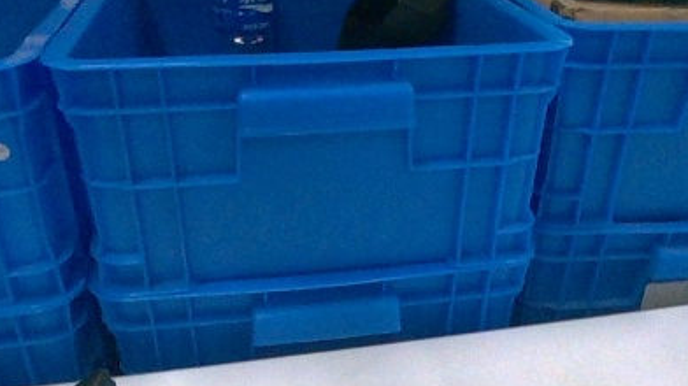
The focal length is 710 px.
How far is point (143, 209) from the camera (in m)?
0.439
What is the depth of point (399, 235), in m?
0.481
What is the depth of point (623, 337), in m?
0.511
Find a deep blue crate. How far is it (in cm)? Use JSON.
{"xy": [681, 120], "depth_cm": 50.9}
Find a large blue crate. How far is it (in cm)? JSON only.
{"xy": [225, 321], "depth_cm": 48.7}
